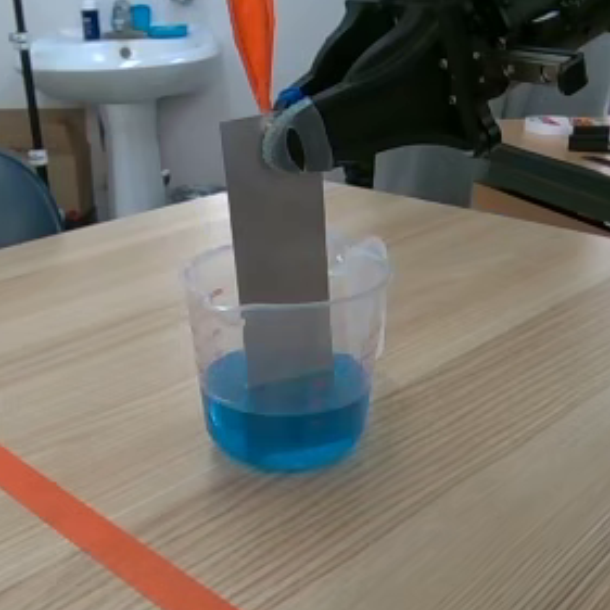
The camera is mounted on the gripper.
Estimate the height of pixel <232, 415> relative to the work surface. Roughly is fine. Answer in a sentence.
Measured up from the work surface, pixel <232, 415> is at 3 cm.
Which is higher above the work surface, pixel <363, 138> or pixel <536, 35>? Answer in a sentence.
Of pixel <363, 138> and pixel <536, 35>, pixel <536, 35> is higher.
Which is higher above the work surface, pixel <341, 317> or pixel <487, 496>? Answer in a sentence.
Of pixel <341, 317> and pixel <487, 496>, pixel <341, 317> is higher.
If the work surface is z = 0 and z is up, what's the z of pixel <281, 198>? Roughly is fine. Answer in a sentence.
Pixel <281, 198> is 12 cm above the work surface.
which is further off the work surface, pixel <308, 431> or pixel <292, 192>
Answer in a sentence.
The one that's higher is pixel <292, 192>.
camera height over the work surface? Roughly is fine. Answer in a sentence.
The lens's height over the work surface is 20 cm.
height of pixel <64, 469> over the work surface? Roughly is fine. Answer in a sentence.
Relative to the work surface, the height of pixel <64, 469> is 0 cm.
